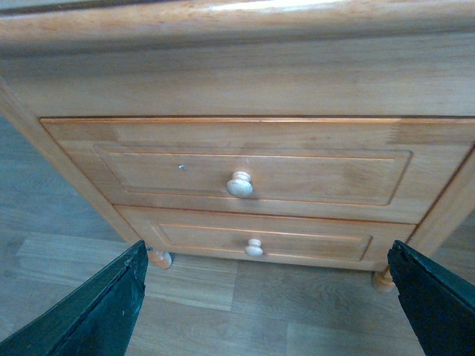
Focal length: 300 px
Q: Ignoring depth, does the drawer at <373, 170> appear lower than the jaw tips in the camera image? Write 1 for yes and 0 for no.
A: 0
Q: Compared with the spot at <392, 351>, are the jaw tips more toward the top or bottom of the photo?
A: top
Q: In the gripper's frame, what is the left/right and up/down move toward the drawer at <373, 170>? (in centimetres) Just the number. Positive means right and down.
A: (10.8, 4.9)
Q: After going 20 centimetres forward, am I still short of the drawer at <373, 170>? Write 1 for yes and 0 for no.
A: 0
